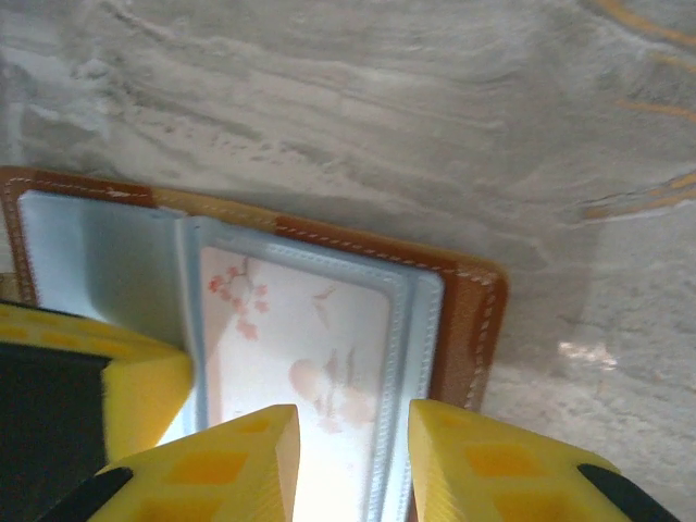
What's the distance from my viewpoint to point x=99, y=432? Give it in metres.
Close to 0.101 metres.

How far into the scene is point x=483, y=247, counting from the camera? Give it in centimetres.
Somewhere near 10.0 centimetres.

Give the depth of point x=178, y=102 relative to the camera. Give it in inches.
About 4.5 inches.

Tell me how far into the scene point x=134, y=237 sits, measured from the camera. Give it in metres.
I'd estimate 0.128 metres.

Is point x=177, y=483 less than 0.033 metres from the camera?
no

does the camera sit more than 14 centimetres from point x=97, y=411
no

